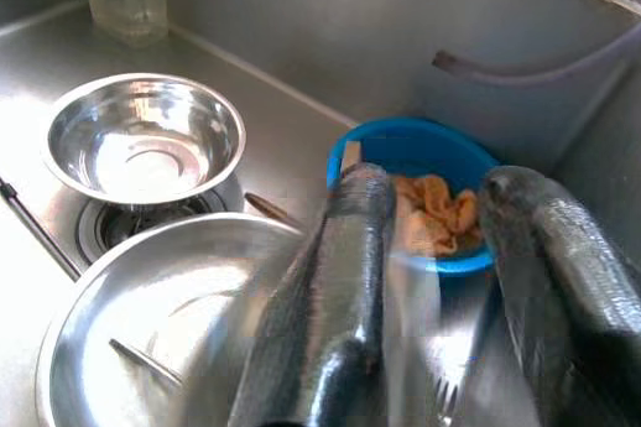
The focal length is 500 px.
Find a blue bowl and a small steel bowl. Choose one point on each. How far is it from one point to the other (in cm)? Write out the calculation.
Blue bowl: pixel (412, 146), depth ≈ 45.5 cm
Small steel bowl: pixel (136, 140), depth ≈ 42.1 cm
Difference in the image plane ≈ 23.7 cm
Depth difference = 45.5 - 42.1 = 3.4 cm
Straight-line distance = √(difference in the image plane² + depth difference²) = √(23.7² + 3.4²) = 23.9 cm
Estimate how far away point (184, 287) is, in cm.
33.9
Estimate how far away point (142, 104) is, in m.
0.418
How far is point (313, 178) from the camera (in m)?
0.457
